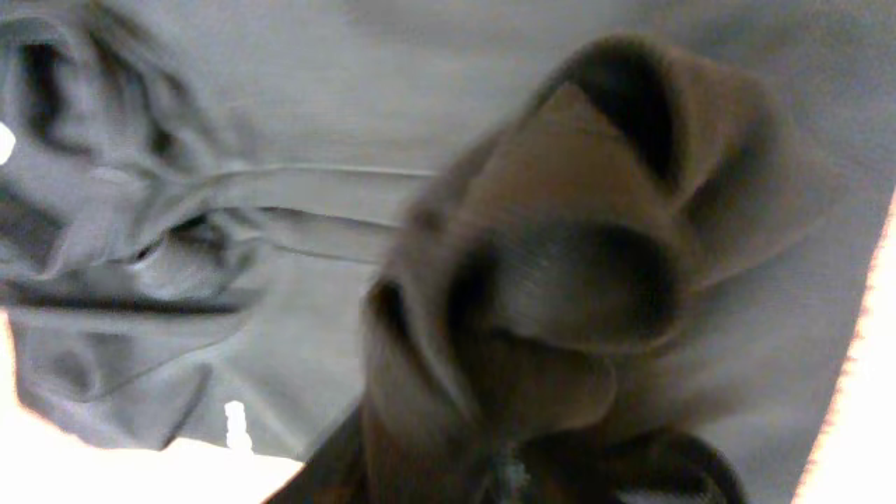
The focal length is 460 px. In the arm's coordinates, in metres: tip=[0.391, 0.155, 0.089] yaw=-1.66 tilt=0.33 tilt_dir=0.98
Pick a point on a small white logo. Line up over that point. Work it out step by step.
Small white logo: pixel (234, 408)
Where the gripper would land: (442, 416)
Gap right in the picture ≈ -0.139 m
Gap up in the picture ≈ -0.085 m
Picture right, in the arm's axes = (cos(yaw), sin(yaw)) = (cos(-1.66), sin(-1.66)) = (-0.089, -0.996)
Picture up, in the arm's axes = (-sin(yaw), cos(yaw)) = (0.996, -0.089)
Move = gap right · picture right + gap up · picture up = -0.139 · (-0.089, -0.996) + (-0.085) · (0.996, -0.089) = (-0.072, 0.146) m
Target = tip + move = (0.391, 0.155) + (-0.072, 0.146) = (0.319, 0.301) m
Length of the move = √((-0.072)² + 0.146²) = 0.163 m
Lined up to begin with (within 0.02 m)? 0.163 ≥ 0.02, so no
